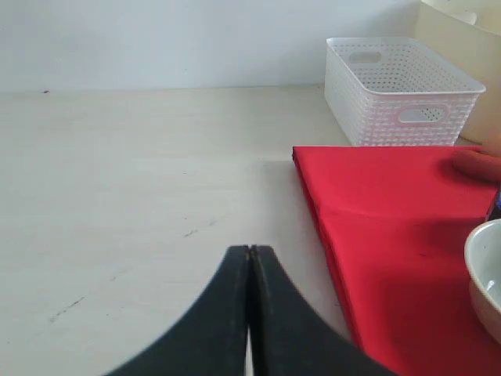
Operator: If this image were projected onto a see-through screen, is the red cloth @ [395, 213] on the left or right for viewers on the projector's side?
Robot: Right.
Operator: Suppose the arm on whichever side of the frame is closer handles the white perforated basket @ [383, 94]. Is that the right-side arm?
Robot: Yes.
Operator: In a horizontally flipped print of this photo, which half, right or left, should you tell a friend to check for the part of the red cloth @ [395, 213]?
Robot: Left.
